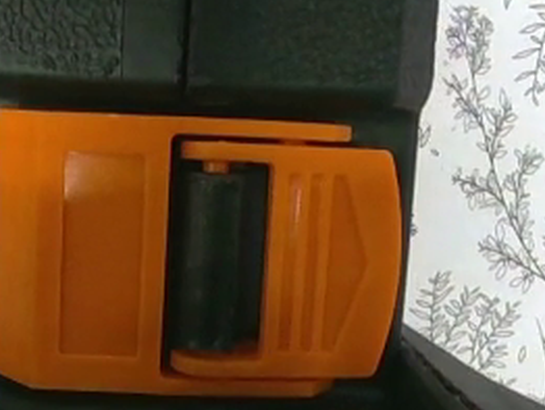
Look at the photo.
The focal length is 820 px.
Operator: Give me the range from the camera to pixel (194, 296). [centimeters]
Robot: 10.6
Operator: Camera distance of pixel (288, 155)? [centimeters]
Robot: 10.7
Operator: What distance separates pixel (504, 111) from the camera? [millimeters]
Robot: 288
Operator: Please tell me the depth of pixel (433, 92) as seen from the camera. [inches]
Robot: 11.0
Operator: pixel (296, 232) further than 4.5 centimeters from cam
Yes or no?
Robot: Yes
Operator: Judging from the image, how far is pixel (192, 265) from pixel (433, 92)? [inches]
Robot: 7.4
